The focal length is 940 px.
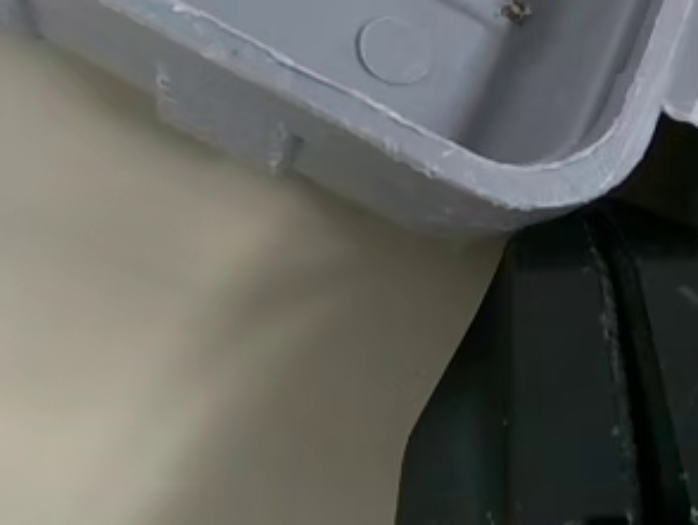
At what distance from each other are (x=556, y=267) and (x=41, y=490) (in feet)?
0.168

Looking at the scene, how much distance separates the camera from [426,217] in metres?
0.082

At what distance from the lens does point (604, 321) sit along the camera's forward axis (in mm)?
66

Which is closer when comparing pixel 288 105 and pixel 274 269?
pixel 288 105

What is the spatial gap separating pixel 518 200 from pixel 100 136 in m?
0.048

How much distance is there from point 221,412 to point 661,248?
0.046 m

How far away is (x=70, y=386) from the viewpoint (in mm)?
94

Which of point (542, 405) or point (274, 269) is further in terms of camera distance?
point (274, 269)

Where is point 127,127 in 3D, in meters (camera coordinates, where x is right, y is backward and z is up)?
(-0.023, -0.100, 0.014)

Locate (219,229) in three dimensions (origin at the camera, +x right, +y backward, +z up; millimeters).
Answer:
(-13, -99, 4)

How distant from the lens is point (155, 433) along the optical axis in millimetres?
94

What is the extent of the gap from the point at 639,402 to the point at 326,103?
0.109 ft

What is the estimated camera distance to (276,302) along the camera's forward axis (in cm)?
9.8

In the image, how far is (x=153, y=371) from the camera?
9.5 centimetres

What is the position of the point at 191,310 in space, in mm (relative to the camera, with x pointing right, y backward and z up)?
(-15, -97, -4)

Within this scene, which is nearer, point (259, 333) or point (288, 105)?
point (288, 105)

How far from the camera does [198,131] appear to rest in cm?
9.5

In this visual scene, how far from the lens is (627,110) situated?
0.248 feet

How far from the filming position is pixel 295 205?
100mm

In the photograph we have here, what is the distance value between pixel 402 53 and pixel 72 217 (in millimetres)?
37
